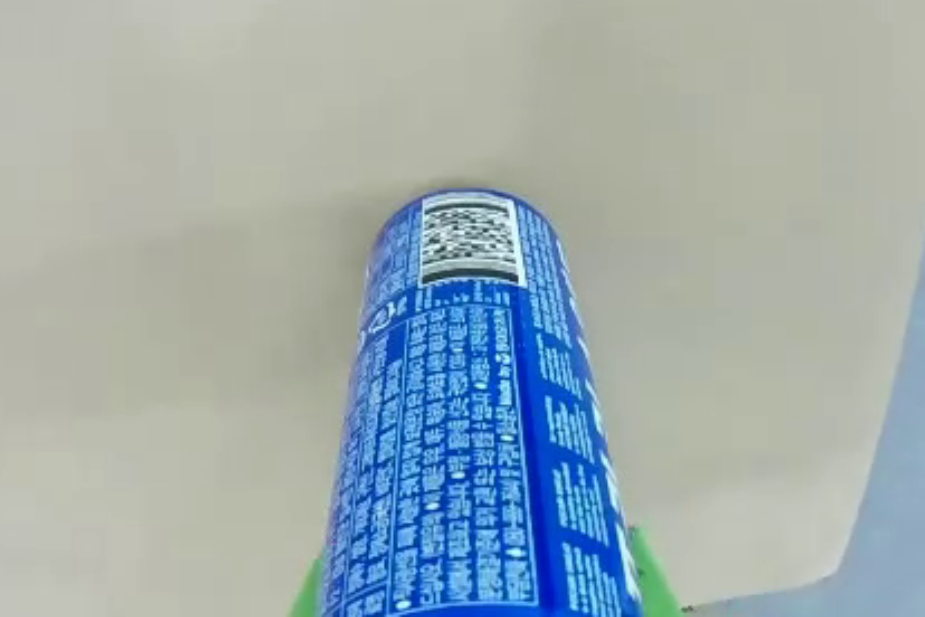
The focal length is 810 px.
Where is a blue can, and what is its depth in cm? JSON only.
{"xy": [468, 434], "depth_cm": 14.6}
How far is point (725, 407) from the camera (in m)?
0.267
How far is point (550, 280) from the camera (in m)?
0.193
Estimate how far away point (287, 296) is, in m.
0.225
